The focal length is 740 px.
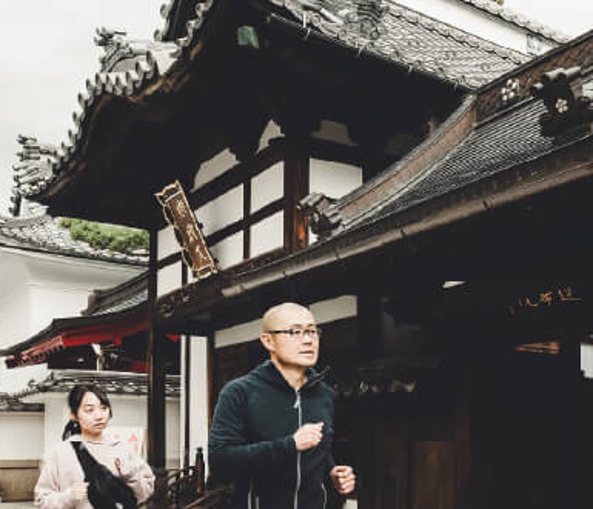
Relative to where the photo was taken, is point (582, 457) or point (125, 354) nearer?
point (582, 457)

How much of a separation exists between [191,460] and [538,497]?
533cm

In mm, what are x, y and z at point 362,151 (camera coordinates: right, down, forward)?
(767, -1208, 9177)

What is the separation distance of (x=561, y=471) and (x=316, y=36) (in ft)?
16.6

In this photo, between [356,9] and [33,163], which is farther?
[33,163]

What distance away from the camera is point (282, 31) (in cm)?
741

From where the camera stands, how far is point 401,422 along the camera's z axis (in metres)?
7.73

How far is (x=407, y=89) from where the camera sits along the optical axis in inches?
343

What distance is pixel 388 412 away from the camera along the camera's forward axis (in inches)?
308

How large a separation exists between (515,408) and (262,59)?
438 centimetres

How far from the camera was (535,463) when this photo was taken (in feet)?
24.7

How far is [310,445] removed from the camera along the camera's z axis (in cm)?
278

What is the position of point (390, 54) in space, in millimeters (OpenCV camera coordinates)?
(945, -2045, 8115)

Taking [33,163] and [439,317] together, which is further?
[33,163]

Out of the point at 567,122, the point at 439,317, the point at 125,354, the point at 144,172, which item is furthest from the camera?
the point at 125,354

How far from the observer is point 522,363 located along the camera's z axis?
24.7ft

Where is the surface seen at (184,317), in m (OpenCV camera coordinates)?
(-1.38, 0.78, 8.94)

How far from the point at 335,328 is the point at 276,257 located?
106 centimetres

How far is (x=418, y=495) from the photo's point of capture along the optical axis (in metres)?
7.53

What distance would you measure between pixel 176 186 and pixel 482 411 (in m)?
5.18

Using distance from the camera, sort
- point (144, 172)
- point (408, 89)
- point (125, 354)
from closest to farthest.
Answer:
point (408, 89) → point (144, 172) → point (125, 354)

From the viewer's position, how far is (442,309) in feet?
23.2

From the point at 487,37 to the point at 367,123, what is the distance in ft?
17.8
